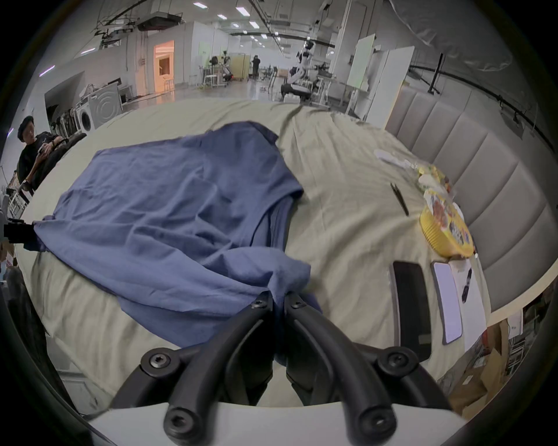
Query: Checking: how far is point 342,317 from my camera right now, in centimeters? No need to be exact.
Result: 16 centimeters or so.
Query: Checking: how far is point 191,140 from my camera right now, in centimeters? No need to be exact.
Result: Its depth is about 32 centimeters.
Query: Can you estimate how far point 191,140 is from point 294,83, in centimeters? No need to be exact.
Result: I'd say 405 centimeters.
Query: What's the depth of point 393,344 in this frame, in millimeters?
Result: The camera is 137 millimeters from point 393,344.
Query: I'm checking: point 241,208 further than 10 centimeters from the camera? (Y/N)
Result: Y
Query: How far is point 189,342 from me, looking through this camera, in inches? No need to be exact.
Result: Looks like 5 inches.
